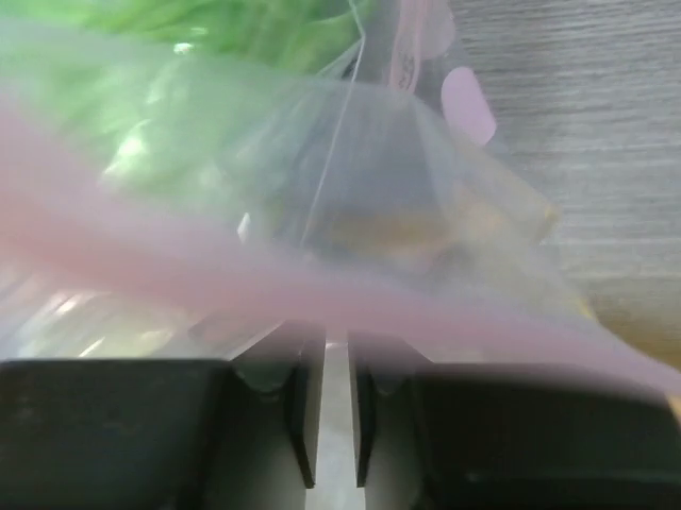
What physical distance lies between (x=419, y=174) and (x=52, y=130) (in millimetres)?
176

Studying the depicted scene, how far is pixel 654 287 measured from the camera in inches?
6.70

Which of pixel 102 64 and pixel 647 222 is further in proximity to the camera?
pixel 102 64

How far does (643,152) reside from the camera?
16.3 cm

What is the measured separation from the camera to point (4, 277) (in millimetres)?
206

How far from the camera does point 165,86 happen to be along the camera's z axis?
186mm

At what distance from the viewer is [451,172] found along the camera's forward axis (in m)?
0.170

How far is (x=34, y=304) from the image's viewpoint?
0.204m

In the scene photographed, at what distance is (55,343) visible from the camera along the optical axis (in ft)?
0.663

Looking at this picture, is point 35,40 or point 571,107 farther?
point 35,40

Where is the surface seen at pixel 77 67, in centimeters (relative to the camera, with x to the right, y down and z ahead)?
(-12.3, -8.7, 19.1)

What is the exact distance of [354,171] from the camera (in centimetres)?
17.7

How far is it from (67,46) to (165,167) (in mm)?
72

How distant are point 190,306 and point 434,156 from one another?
132 millimetres

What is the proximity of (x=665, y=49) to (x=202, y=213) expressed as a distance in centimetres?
19.9

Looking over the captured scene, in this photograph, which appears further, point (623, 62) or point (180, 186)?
point (180, 186)

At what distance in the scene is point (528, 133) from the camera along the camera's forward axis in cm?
16.9

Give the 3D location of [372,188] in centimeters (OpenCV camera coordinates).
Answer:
(1.3, -2.8, 17.8)

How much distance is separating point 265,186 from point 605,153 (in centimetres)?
14.2

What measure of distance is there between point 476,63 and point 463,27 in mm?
15

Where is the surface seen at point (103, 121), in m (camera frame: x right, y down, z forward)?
(-0.112, -0.063, 0.194)
